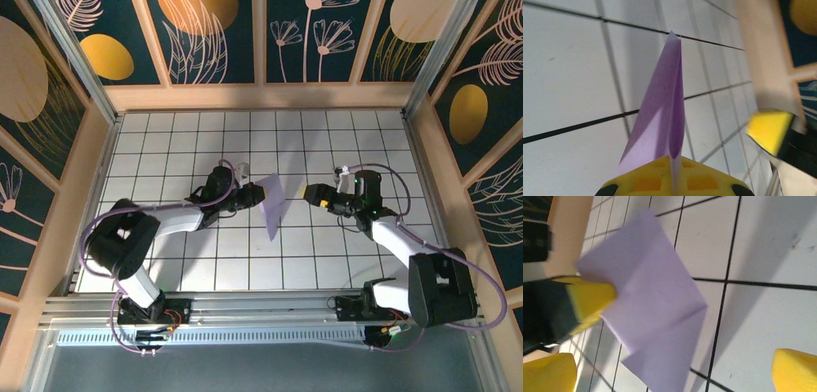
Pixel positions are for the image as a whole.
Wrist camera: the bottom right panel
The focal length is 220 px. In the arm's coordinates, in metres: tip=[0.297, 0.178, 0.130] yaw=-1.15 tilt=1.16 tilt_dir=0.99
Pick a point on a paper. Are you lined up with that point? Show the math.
Paper: pixel (650, 306)
Where the gripper would land if lowered vertically: (799, 367)
Offset right in the image ≈ -0.081 m
Offset up in the image ≈ 0.053 m
Image right, in the arm's axes = (cos(yaw), sin(yaw)) = (cos(-1.15), sin(-1.15)) = (0.408, -0.913)
Image up, in the arm's axes = (-sin(yaw), cos(yaw)) = (0.913, 0.408)
Move = offset right × image right + offset up × image up = -0.081 × (0.408, -0.913) + 0.053 × (0.913, 0.408) = (0.015, 0.096) m
Goal = tip + move = (0.297, 0.178) + (0.015, 0.096) = (0.312, 0.274) m
Length of the move = √(0.015² + 0.096²) = 0.097 m
Lined up (within 0.02 m)? 0.097 ≥ 0.02, so no
